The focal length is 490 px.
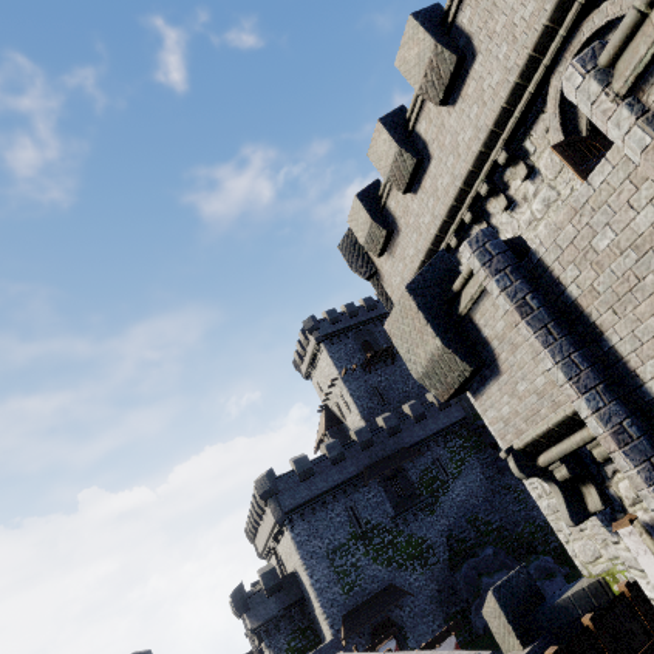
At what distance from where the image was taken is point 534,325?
6454 mm

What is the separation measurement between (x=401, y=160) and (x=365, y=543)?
36708 millimetres

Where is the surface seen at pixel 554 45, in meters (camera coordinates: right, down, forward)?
(4.32, -5.32, 8.42)

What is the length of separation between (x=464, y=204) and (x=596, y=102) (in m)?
7.72

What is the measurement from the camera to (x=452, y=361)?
7.88m

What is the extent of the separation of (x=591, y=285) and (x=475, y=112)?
6.48 m

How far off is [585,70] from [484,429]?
4734cm

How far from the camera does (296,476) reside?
4385 centimetres

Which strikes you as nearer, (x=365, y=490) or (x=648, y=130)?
(x=648, y=130)

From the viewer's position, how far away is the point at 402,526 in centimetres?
4348

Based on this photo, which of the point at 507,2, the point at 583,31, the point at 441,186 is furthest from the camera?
the point at 441,186

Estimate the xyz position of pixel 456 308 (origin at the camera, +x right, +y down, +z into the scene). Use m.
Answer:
(2.18, -0.33, 7.94)

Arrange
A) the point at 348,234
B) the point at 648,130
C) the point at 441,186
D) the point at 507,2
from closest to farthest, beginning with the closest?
1. the point at 648,130
2. the point at 507,2
3. the point at 441,186
4. the point at 348,234

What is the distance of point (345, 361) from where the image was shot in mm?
56908

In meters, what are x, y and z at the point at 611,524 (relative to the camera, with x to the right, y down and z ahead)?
(4.21, 2.88, 7.11)

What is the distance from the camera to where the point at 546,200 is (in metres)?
10.1

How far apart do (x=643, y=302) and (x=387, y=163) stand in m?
9.59

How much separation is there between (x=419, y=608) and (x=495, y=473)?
13347 mm

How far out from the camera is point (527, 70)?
907cm

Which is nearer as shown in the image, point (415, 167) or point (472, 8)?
point (472, 8)

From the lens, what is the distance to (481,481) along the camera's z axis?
46406 millimetres

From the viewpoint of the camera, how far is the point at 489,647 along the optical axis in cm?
3635

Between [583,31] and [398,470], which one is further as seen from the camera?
[398,470]
